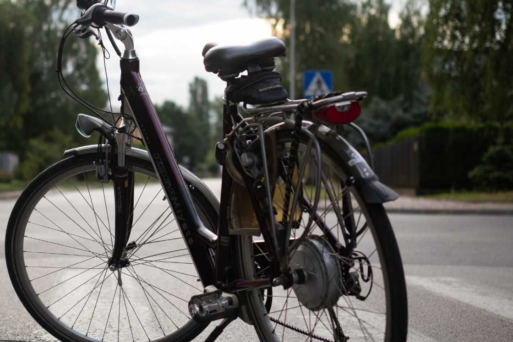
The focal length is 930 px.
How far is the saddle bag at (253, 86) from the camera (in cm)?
344.3
